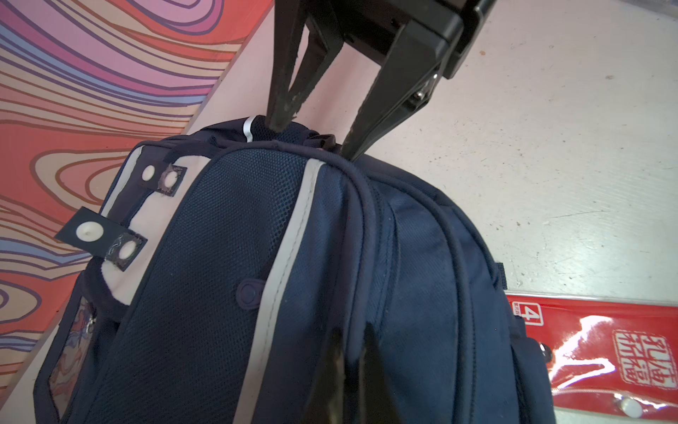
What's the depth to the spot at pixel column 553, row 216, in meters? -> 0.240 meters
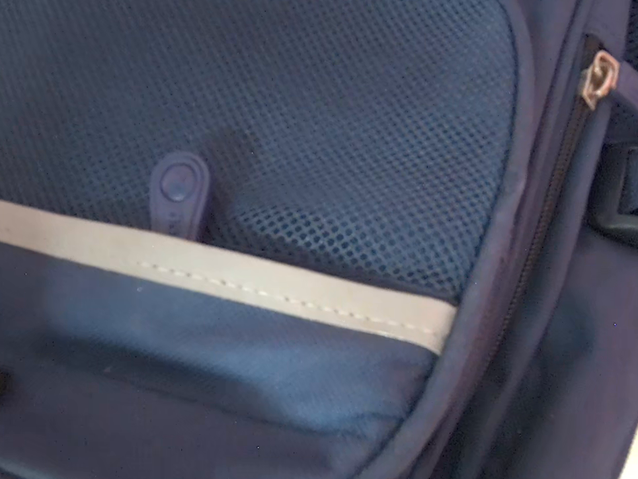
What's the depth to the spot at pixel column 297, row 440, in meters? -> 0.082 meters
